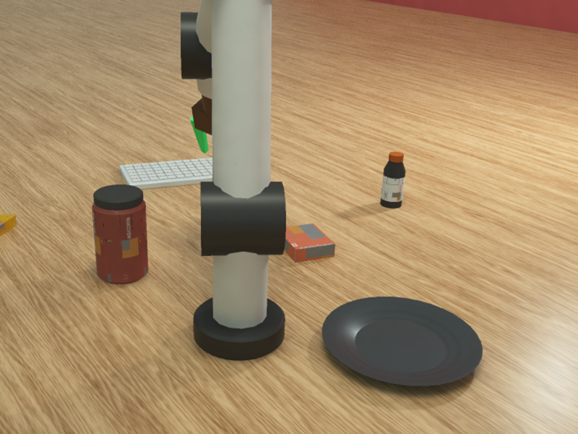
**Question:** Estimate depth: the jar at (120, 233).
**Answer:** 101.8 cm

**Question:** distance camera the plate at (402, 341)
**Answer:** 94.0 cm

**Question:** the depth at the keyboard at (167, 173)?
**Answer:** 148.4 cm

